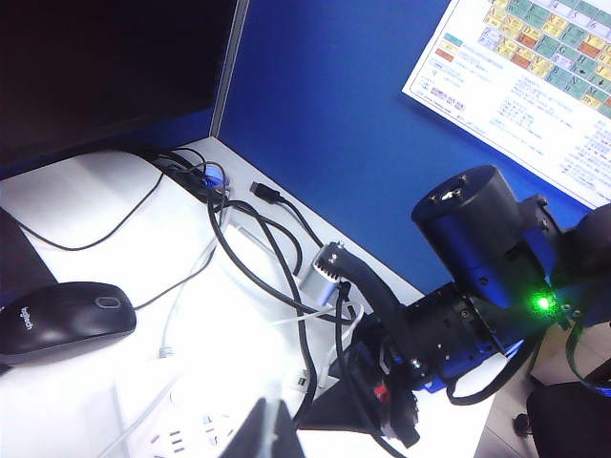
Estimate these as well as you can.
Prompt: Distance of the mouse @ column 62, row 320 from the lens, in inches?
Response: It's about 13.5 inches away.

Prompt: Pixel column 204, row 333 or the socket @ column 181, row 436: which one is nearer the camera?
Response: The socket @ column 181, row 436.

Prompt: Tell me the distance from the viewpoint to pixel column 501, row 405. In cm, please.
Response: 155.0 centimeters from the camera.

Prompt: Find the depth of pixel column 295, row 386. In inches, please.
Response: I'd say 16.3 inches.

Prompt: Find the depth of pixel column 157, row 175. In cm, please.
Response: Its depth is about 55.6 centimeters.

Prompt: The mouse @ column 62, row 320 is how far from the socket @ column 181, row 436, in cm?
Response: About 13.0 centimeters, straight-line.

